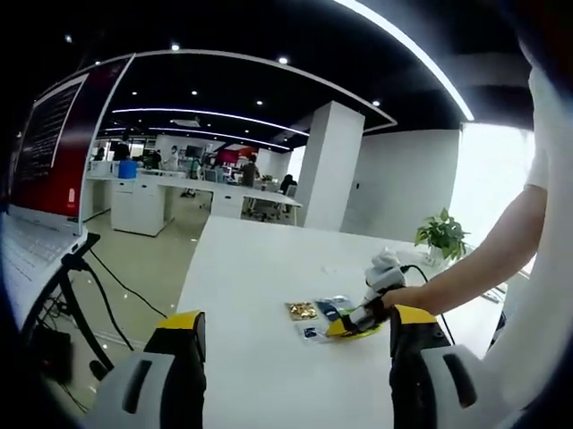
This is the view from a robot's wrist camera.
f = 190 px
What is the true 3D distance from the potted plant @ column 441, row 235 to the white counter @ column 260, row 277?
111.0 cm

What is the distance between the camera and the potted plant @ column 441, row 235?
93.1 cm

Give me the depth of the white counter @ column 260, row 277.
51.9 cm

